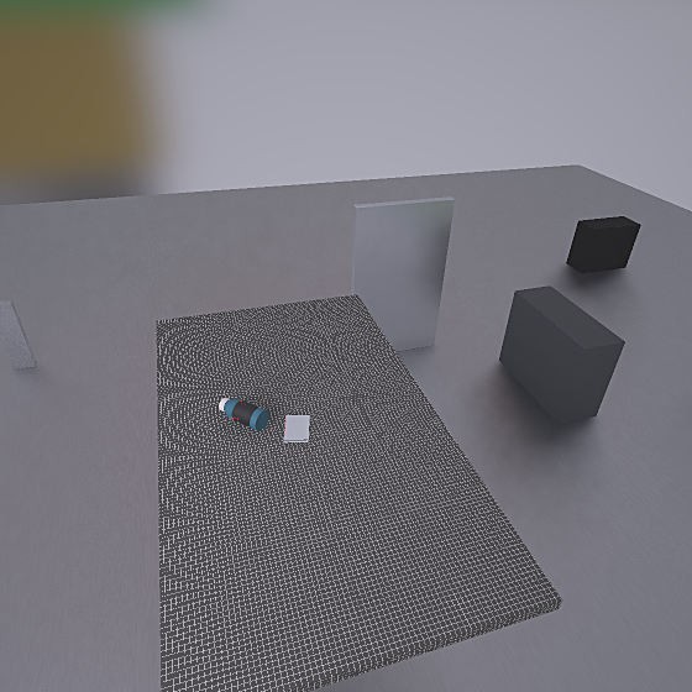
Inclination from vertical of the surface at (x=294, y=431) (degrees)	90°
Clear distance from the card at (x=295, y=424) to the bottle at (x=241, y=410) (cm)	3.8 centimetres
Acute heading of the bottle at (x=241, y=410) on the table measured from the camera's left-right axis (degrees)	29°
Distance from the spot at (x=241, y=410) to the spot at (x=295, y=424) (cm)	12.4 centimetres
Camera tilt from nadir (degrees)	56°
